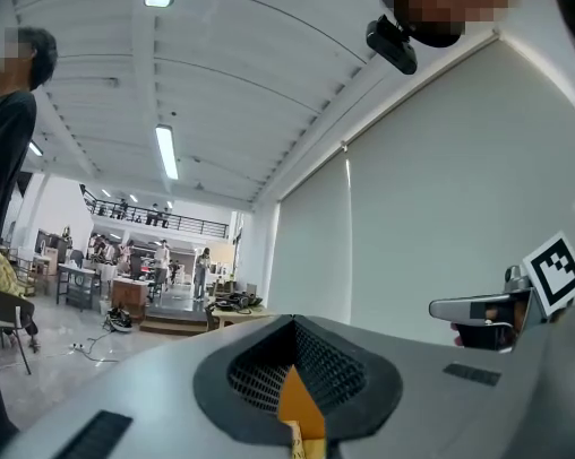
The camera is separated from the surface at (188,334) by 93 inches.
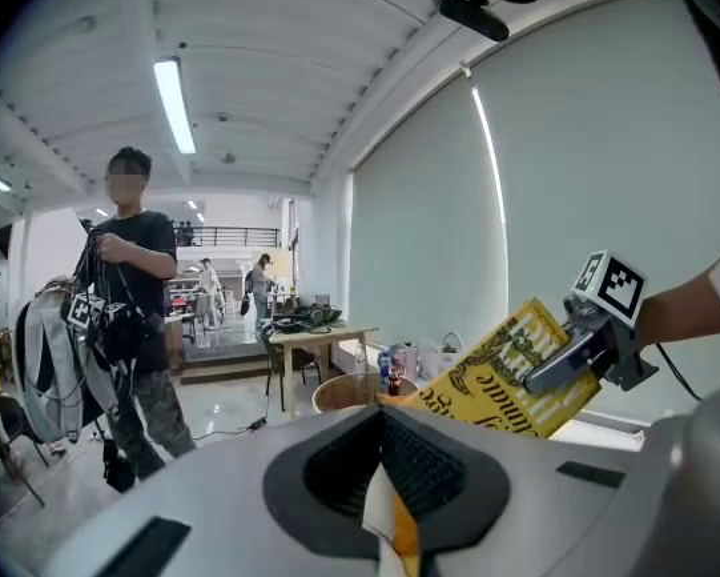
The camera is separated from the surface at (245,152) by 85 inches.
